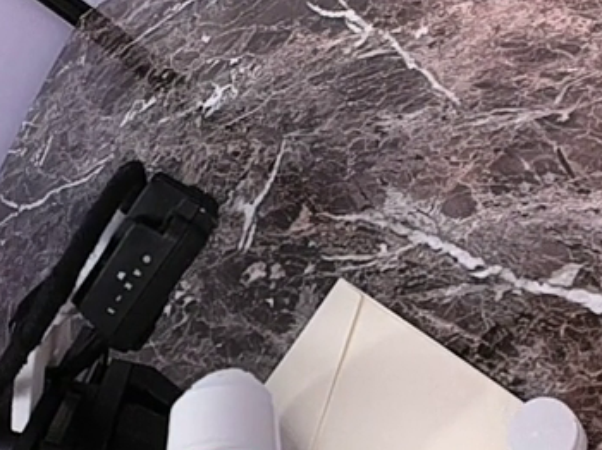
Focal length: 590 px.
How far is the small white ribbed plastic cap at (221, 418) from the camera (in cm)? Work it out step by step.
Physical size ≈ 1.9 cm
Edges: (171, 418), (276, 418)
Apparent size = 276 − 171 = 105 px
Distance = focal length × physical size / apparent size = 590 × 1.9 / 105 = 10.7 cm
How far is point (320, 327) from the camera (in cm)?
25.8
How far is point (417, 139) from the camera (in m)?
0.263
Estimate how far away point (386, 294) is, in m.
0.241
